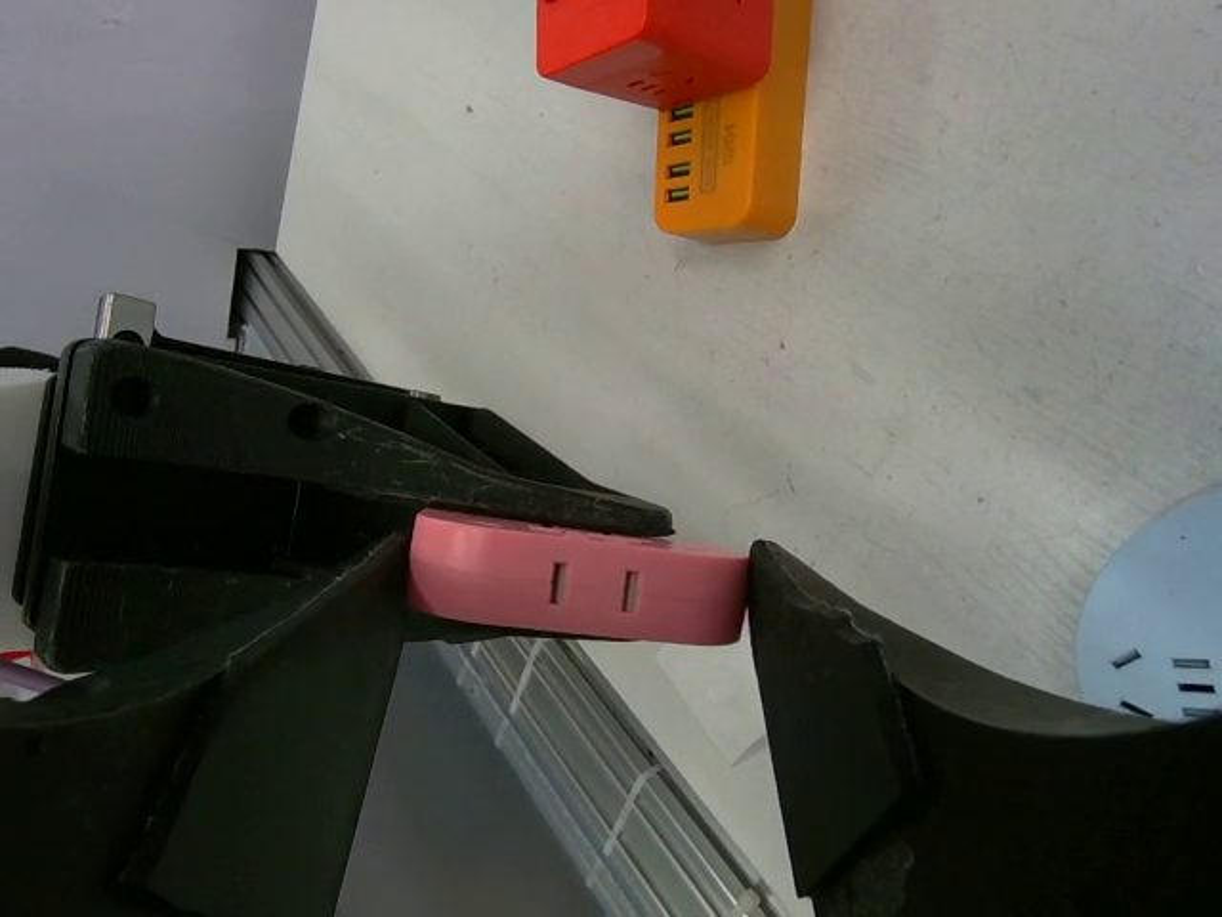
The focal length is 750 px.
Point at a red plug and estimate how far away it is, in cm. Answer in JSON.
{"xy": [646, 52], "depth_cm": 23.6}
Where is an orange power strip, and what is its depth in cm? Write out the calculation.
Position in the image: (728, 182)
Opposite edges: (659, 113), (802, 124)
Size in the image = sqrt((802 - 659)**2 + (124 - 113)**2) = 143 px
Physical size ~ 5.6 cm
Depth = focal length * physical size / size in the image = 750 * 5.6 / 143 = 29.4 cm
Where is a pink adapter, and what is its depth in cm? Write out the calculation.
Position in the image: (482, 572)
Opposite edges: (408, 560), (745, 604)
Size in the image = sqrt((745 - 408)**2 + (604 - 560)**2) = 340 px
Physical size ~ 6.2 cm
Depth = focal length * physical size / size in the image = 750 * 6.2 / 340 = 13.7 cm
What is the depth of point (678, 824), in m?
0.369
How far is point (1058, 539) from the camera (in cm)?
23.5
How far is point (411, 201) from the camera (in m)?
0.503
